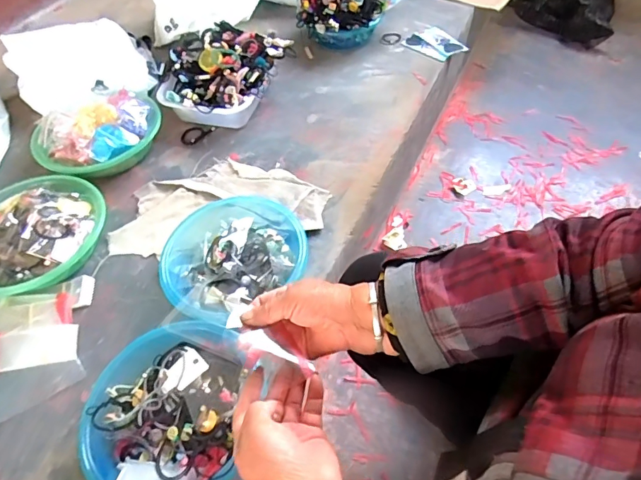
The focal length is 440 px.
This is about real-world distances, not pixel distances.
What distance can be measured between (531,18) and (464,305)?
4.859 ft

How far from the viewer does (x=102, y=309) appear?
0.773 meters

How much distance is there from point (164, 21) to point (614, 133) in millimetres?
1268

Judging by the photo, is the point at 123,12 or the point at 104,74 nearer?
the point at 104,74

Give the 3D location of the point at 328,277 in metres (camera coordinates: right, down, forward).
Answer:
(0.017, 0.064, 0.787)

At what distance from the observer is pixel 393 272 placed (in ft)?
1.334

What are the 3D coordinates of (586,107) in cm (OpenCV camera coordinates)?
(78.0, -38.9, 120.2)

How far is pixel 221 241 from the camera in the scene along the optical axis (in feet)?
2.441

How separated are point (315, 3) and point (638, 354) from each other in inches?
42.69

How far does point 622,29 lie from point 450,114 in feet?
2.621

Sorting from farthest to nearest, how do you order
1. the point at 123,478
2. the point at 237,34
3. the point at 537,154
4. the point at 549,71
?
1. the point at 549,71
2. the point at 537,154
3. the point at 237,34
4. the point at 123,478

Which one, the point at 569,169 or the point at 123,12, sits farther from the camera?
the point at 123,12

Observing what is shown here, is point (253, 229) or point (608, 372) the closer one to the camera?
point (608, 372)

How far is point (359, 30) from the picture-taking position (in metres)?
1.086

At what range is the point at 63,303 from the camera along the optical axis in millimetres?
755

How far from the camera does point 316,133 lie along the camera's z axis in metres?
0.974

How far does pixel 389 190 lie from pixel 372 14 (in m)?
0.488

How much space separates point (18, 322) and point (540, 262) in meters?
0.758

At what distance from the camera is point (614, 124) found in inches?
45.60

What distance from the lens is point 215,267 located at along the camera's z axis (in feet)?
2.379

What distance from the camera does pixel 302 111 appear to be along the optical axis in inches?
40.36

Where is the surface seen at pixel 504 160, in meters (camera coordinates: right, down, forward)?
(0.493, -0.214, 1.129)

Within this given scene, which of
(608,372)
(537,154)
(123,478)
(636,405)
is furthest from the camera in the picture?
(537,154)
